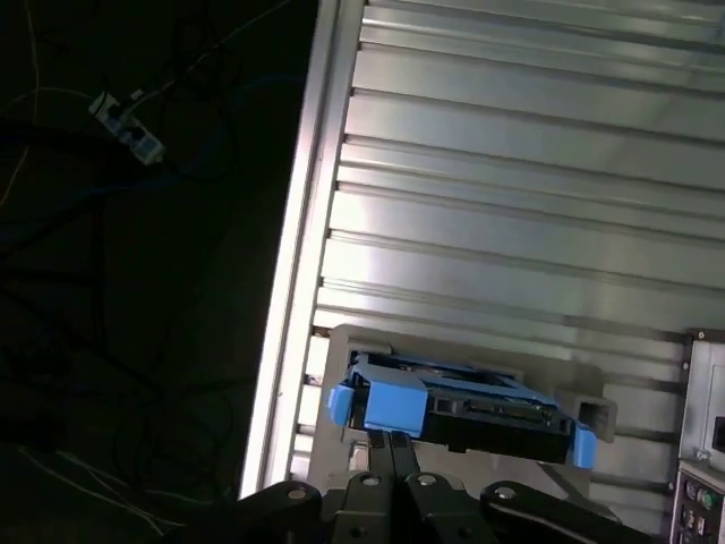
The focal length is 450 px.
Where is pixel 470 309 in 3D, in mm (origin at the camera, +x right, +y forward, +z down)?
(87, 360, 26)

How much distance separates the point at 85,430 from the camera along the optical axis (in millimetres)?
1200

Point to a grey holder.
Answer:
[591,397]

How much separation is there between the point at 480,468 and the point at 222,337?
3.180 feet

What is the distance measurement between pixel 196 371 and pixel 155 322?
0.172m

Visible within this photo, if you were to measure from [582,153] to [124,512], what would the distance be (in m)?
1.389

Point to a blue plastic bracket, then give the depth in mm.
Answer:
(392, 404), 202 mm

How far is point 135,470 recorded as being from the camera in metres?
1.199

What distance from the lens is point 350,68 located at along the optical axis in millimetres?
369

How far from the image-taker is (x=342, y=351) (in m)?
0.351

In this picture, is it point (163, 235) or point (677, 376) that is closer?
point (677, 376)

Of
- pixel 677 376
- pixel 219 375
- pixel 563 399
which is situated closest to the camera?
pixel 563 399

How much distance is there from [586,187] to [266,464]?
34.3cm

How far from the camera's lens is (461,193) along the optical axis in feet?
1.196

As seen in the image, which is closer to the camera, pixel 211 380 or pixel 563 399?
pixel 563 399

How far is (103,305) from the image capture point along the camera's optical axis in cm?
120.1

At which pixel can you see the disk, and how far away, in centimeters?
[476,410], 20.5 centimeters

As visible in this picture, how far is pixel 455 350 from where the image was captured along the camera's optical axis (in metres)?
0.355

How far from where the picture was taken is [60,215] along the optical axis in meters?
1.023

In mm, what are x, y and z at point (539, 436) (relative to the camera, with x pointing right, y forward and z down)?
(81, 202, 72)
